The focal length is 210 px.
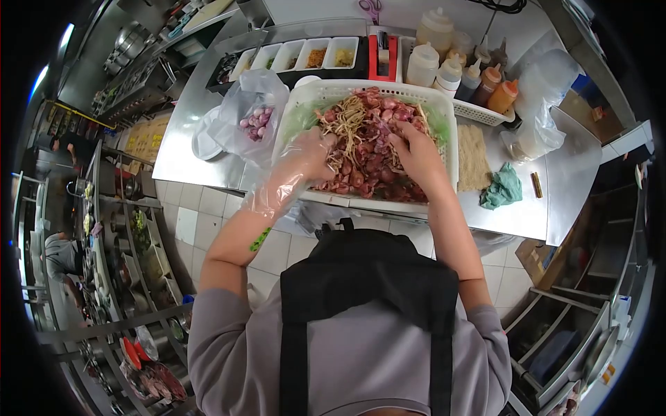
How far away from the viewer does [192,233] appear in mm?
1487

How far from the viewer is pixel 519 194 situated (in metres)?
0.367

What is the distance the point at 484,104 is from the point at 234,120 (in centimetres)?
63.7

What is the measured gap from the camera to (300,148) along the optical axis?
34.0 cm

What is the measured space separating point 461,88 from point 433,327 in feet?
1.586

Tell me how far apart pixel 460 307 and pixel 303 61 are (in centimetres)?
62.9

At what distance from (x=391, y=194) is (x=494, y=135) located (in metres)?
0.368

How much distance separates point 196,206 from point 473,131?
1.876 m

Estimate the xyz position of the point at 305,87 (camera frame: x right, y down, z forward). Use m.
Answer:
(-0.067, -0.275, 0.403)

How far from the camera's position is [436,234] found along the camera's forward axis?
0.313m

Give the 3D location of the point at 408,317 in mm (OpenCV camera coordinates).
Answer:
(81, 118, 210)

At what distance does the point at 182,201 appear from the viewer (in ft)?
5.040

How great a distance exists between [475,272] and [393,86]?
40.1 cm

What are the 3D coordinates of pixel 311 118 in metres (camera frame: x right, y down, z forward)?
(-0.053, -0.201, 0.418)

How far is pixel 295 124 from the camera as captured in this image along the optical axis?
37.5 centimetres

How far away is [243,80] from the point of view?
0.333 meters

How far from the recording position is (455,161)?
340 millimetres

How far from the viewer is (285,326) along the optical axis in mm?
205
